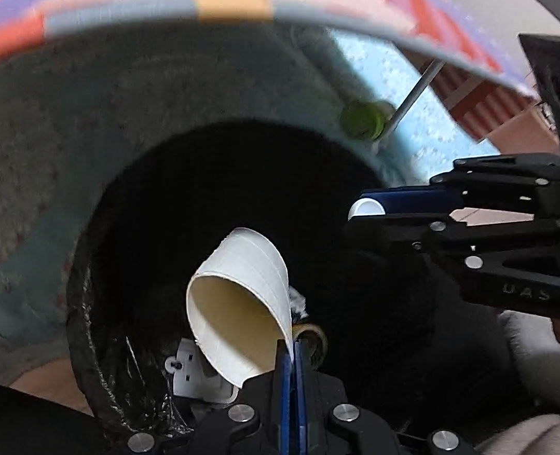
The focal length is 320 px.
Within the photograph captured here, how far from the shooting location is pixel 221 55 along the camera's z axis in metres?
0.453

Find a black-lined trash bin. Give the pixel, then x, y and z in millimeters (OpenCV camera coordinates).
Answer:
(109, 383), at (-77, 66, 114)

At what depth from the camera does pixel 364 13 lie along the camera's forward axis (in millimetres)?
119

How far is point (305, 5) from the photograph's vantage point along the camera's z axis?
0.098 meters

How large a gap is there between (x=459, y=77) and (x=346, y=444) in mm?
518

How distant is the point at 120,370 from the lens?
13.3 cm

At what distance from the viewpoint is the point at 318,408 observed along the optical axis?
0.080 metres

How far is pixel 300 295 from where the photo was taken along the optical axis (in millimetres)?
325

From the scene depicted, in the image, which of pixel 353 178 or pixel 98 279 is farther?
pixel 353 178

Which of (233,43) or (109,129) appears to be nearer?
(109,129)

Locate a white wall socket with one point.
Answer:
(191, 371)

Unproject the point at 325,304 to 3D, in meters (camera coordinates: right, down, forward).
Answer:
(0.046, 0.077, 0.313)

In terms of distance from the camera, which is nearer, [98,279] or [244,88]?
[98,279]

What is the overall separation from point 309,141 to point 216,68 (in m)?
0.306

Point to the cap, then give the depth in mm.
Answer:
(365, 209), 166 mm

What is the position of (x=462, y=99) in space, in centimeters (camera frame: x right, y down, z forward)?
(28.2, -21.3, 41.7)

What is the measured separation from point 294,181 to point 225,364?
154 mm

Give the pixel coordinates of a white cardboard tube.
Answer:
(240, 300)

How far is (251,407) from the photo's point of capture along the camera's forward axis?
0.077m

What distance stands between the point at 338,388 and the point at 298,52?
638mm

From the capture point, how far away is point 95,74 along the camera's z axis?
1.157 ft
